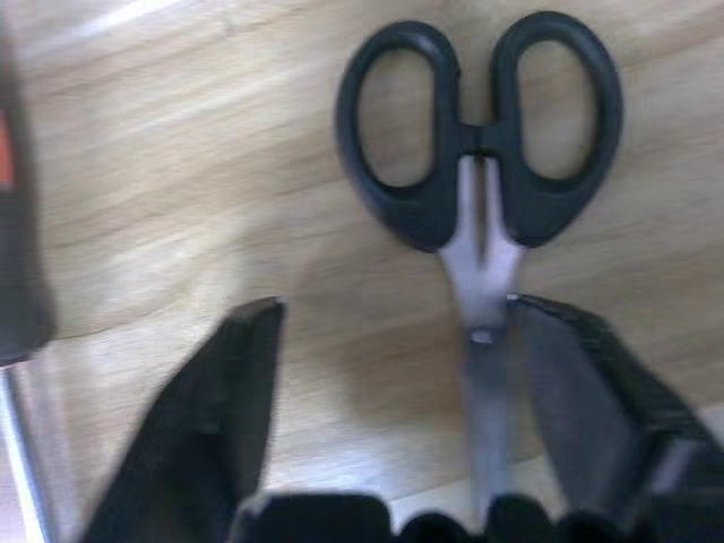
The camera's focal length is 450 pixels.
**Question:** Depth of the spot at pixel (294, 215) from the viewer?
[A] 4.6in [B] 9.1in
**Answer:** A

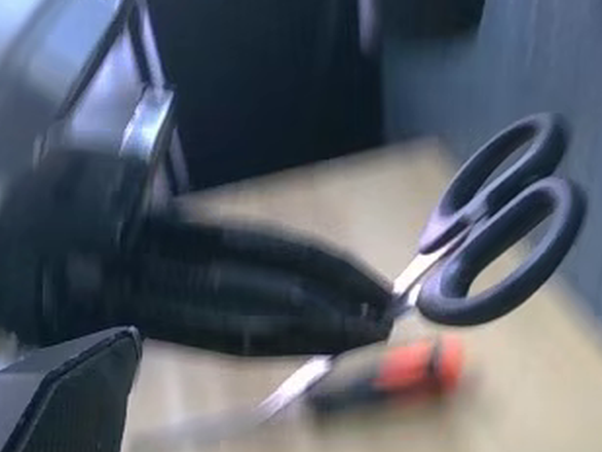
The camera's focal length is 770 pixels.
**Question:** Depth of the slim screwdriver at (376, 375) from the viewer?
[A] 9.5in [B] 26.9in [C] 15.9in [D] 45.4in
**Answer:** C

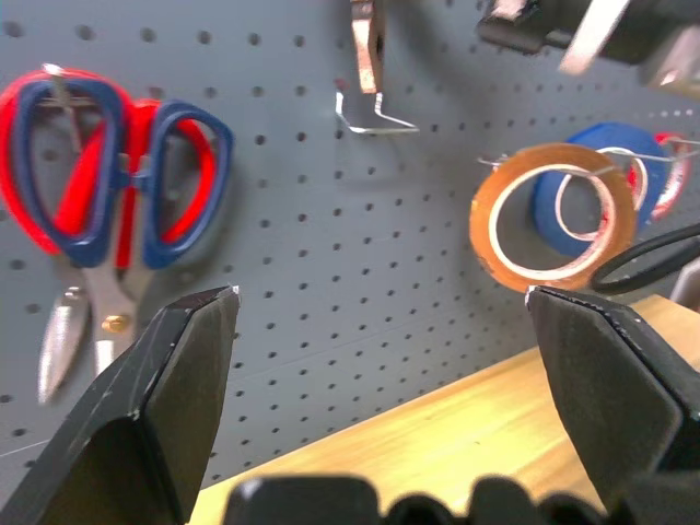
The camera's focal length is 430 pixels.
**Question:** Depth of the spot at pixel (153, 463) from the viewer?
[A] 2.5in [B] 4.6in
**Answer:** A

